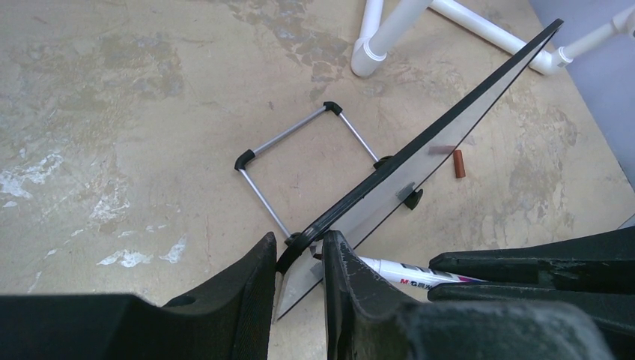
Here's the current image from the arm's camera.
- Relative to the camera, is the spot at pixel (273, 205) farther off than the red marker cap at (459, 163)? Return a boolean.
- False
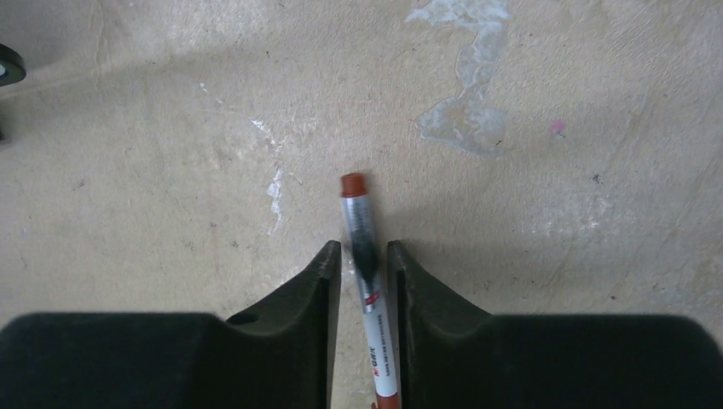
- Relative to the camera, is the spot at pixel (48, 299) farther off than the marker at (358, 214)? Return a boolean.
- True
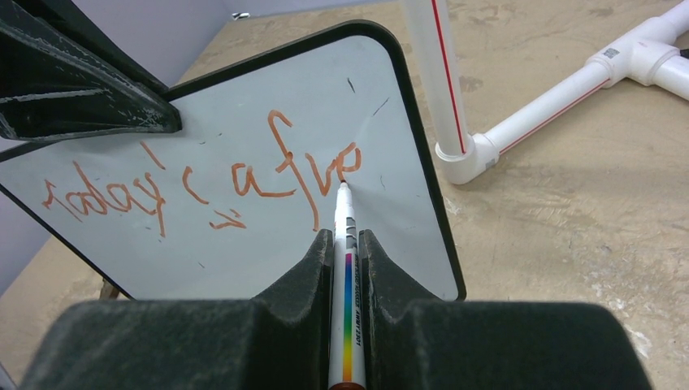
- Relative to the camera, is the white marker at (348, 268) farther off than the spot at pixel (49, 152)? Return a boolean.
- False
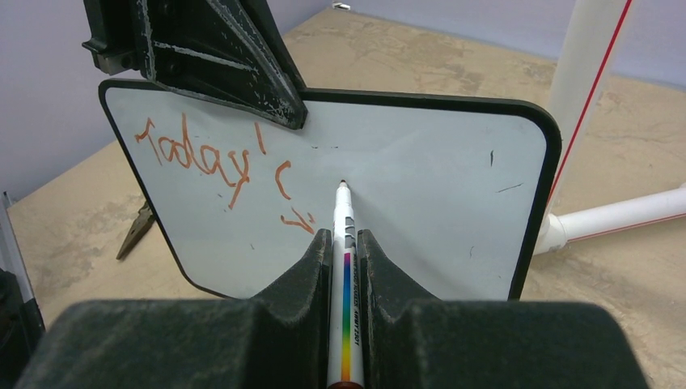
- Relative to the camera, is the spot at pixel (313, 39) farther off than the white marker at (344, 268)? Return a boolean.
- True
